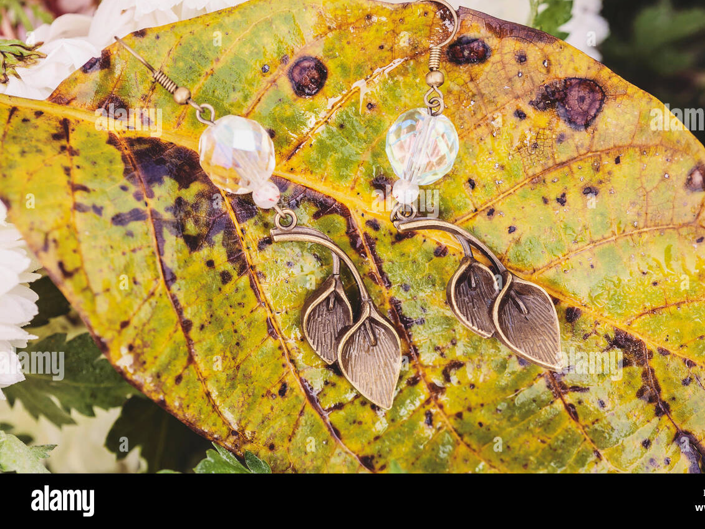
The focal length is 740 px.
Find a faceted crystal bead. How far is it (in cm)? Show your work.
Location: (421, 146)
Opposite edges: (421, 108), (423, 184)
Span in pixels = √((423 - 421)² + (184 - 108)²) = 76 px
Real span ≈ 1.0 cm
Distance = focal length · real span / span in pixels = 740 · 1.0 / 76 = 9.7 cm
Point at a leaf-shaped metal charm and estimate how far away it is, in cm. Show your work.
Location: (371, 356)
Opposite edges: (364, 302), (379, 407)
Span in pixels = √((379 - 364)² + (407 - 302)²) = 106 px
Real span ≈ 1.5 cm
Distance = focal length · real span / span in pixels = 740 · 1.5 / 106 = 10.5 cm
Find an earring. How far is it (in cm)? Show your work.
Location: (329, 302)
Opposite edges: (115, 37), (391, 407)
Span in pixels = √((391 - 115)² + (407 - 37)²) = 462 px
Real span ≈ 6.4 cm
Distance = focal length · real span / span in pixels = 740 · 6.4 / 462 = 10.3 cm
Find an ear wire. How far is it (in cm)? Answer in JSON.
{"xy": [436, 62], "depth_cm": 10.1}
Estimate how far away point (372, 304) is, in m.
0.105
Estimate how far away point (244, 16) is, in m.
0.099
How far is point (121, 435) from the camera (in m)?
0.127
